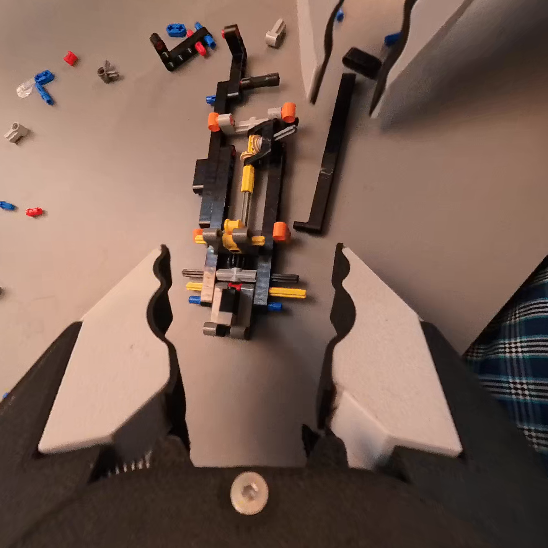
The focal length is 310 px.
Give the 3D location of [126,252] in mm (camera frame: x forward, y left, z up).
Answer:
(200, 100, 14)

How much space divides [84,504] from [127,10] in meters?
0.329

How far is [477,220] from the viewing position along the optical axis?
17.2cm

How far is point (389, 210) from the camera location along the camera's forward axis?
0.591 ft

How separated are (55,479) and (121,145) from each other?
224 mm

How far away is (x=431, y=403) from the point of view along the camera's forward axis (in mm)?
69

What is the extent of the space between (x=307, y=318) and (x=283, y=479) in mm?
125

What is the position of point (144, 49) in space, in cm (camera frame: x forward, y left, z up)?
(23.3, 10.0, 17.2)

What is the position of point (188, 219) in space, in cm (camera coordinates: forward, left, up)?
(19.8, 5.7, 3.5)

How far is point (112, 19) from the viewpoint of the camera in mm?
244

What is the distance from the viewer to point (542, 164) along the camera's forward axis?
0.567 ft

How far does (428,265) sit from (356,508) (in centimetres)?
14.7

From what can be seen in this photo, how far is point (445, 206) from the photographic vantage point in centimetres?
17.6

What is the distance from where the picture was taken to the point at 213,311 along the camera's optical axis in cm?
17.4

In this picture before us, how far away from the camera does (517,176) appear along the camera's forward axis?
174 mm

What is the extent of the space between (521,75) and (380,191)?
0.099 m

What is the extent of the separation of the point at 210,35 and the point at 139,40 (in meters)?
0.063

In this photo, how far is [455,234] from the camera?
0.565 feet
